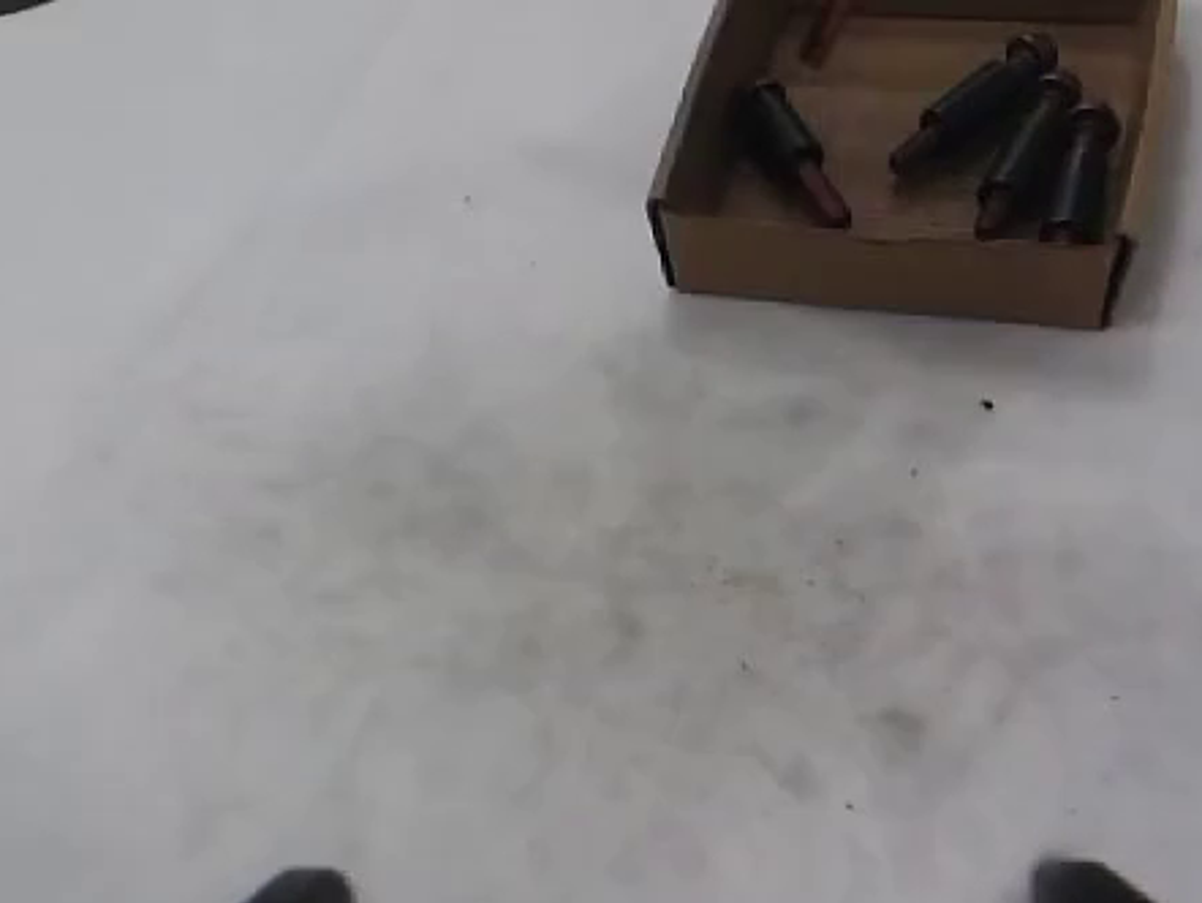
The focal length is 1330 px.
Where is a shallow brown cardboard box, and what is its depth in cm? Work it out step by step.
Pixel: (896, 273)
Endpoints: (672, 125), (1154, 167)
Apparent size = √((1154 − 672)² + (167 − 125)²) = 484 px
Physical size ≈ 15.6 cm
Distance = focal length × physical size ÷ apparent size = 1330 × 15.6 ÷ 484 = 42.9 cm
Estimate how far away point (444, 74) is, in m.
0.549
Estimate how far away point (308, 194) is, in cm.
52.2
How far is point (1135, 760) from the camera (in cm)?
35.8
